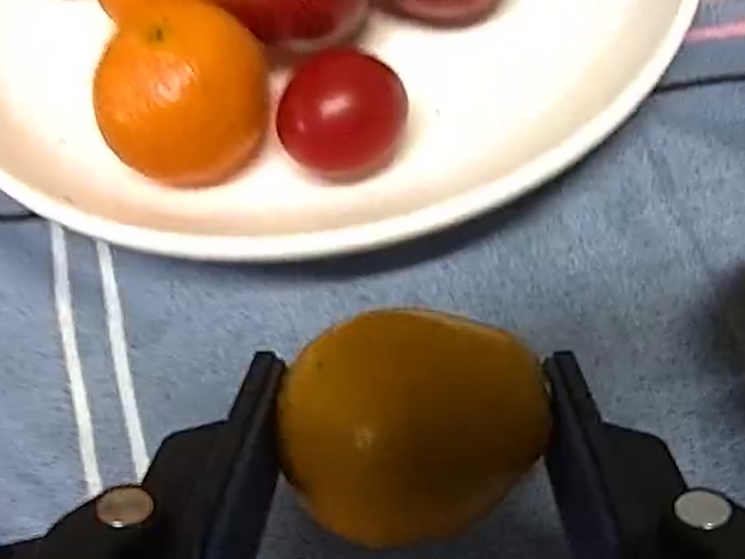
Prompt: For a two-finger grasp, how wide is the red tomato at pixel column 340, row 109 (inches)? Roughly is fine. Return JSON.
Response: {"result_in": 1}

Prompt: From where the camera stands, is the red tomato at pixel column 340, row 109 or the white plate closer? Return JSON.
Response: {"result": "red tomato"}

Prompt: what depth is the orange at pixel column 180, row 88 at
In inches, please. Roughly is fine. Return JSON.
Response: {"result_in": 6}

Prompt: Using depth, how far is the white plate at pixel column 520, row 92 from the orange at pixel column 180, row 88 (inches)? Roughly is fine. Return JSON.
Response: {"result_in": 4}

